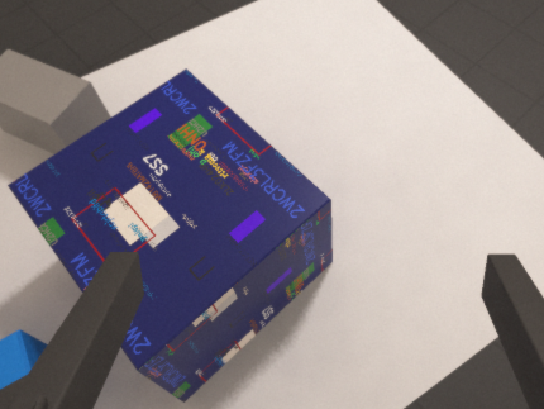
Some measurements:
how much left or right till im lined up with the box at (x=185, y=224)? Left: 5.5 cm.
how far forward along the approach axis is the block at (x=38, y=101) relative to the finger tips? 16.0 cm.
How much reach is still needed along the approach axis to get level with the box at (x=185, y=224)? 6.5 cm.
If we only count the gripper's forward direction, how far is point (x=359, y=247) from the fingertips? 12.0 cm.
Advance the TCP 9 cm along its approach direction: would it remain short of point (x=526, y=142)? Yes.
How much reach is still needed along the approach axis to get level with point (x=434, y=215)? 13.5 cm.
